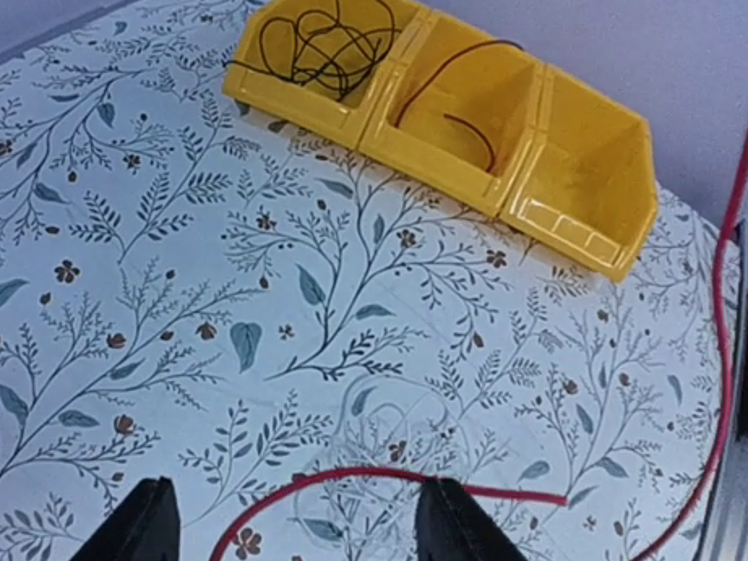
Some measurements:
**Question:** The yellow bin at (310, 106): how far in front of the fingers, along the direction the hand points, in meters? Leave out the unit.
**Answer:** 0.358

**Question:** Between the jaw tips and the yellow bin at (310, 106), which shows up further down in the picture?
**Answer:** the jaw tips

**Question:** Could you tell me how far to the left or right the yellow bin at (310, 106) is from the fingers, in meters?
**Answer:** 0.009 to the right

